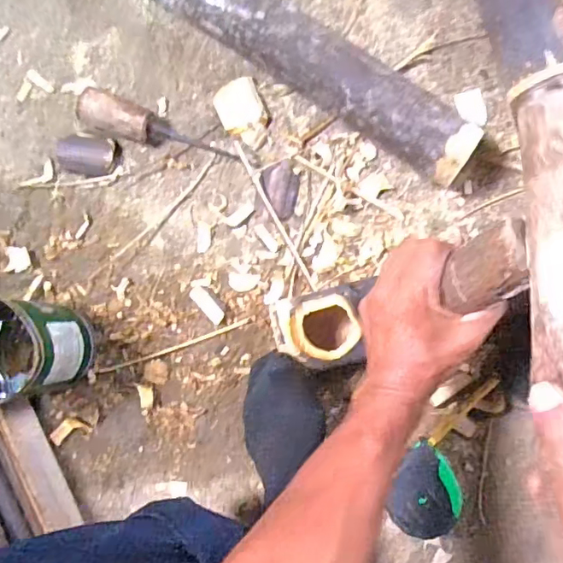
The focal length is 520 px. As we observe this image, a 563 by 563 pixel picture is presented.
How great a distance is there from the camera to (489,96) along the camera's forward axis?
1.903 ft

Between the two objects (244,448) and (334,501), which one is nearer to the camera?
(334,501)

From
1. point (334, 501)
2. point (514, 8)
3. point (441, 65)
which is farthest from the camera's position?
point (441, 65)

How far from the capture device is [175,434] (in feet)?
1.925

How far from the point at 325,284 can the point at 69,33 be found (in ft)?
1.429

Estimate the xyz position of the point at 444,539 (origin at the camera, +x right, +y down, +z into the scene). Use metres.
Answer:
(0.170, 0.269, 0.537)

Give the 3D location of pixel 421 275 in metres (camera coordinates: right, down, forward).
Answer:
(0.106, -0.004, 0.392)

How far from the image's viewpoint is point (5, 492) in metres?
0.580

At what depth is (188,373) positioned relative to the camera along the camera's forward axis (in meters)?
0.594

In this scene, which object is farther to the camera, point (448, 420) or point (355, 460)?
point (448, 420)

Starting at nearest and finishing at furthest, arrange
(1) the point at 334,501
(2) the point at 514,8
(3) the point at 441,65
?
(1) the point at 334,501
(2) the point at 514,8
(3) the point at 441,65

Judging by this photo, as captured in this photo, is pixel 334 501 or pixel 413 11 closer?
pixel 334 501

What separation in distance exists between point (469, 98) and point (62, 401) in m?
0.573

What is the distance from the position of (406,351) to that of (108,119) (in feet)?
1.340

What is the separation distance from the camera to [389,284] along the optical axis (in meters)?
0.415

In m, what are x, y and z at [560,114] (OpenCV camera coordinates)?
(0.168, -0.100, 0.313)

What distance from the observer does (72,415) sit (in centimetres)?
60.0

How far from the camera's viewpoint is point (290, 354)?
50.8 centimetres

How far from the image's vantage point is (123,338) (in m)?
0.599

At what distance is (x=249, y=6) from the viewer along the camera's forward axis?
0.545 meters

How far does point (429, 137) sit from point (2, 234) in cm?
49.3

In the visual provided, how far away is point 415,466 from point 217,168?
1.273ft

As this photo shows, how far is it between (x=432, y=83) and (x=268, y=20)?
0.195 meters
